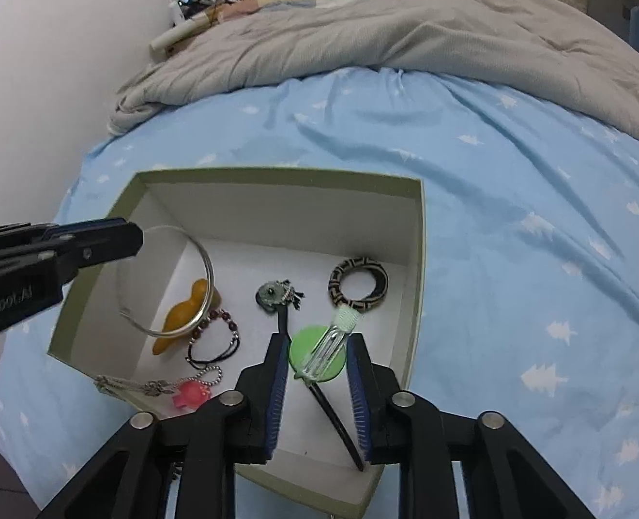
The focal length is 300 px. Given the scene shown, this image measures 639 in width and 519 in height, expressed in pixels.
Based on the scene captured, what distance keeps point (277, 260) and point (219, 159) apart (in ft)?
0.67

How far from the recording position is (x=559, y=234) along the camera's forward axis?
22.8cm

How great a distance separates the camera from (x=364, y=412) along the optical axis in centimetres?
7.7

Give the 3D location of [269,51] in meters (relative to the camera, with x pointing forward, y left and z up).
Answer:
(0.452, 0.090, 0.391)

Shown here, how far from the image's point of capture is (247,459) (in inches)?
2.55

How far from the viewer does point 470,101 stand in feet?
1.20

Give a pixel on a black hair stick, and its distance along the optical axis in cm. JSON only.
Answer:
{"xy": [280, 300], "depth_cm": 25.2}

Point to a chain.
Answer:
(190,393)

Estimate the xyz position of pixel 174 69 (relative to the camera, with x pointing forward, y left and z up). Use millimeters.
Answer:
(525, 332, 443)

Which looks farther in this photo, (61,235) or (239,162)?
(239,162)

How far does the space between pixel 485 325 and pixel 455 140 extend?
0.24 metres

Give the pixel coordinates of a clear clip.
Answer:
(318, 355)

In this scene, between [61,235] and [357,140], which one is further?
[357,140]

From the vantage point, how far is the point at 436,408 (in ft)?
0.23

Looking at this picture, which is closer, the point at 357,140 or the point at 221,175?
the point at 221,175

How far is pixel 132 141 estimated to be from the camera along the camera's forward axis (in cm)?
52.1

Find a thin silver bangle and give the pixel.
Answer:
(166, 281)

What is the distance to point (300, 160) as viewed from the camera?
1.154 ft

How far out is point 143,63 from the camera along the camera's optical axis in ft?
3.30

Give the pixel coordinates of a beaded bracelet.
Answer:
[214, 335]

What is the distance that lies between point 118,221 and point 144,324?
16.6cm

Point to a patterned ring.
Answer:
(358, 287)
